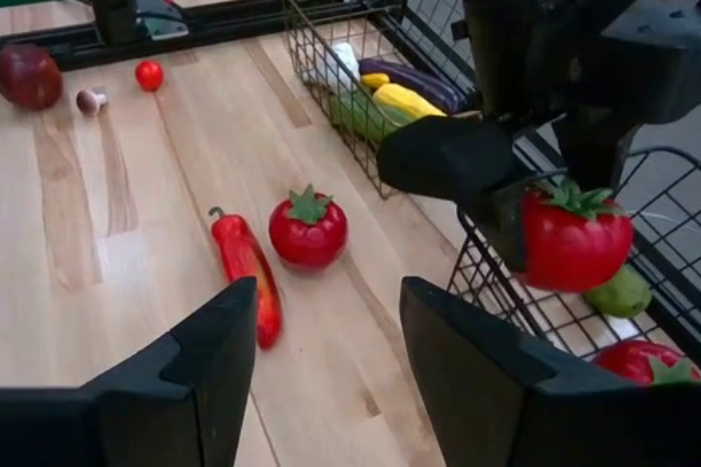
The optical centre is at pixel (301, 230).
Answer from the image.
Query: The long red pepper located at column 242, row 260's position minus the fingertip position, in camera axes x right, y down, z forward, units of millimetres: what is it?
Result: (-57, 11, 258)
